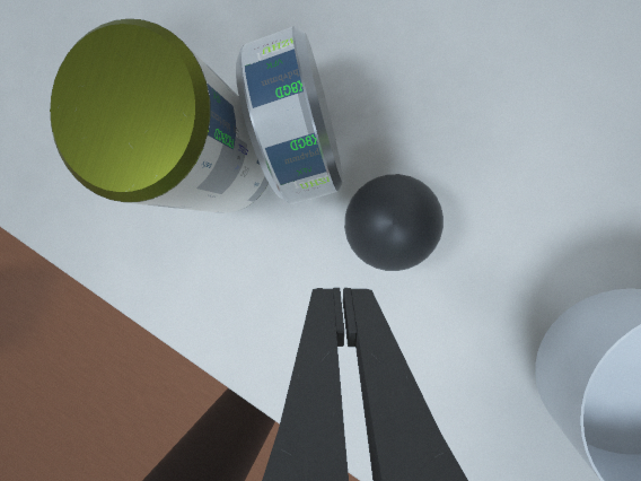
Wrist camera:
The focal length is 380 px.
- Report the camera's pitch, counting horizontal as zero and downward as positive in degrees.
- 82°.
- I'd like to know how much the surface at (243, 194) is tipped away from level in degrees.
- 90°.
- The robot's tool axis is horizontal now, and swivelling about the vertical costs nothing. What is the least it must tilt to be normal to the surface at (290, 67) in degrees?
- 76°.
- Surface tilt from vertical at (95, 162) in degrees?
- 90°.
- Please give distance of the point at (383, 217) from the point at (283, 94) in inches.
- 3 inches.
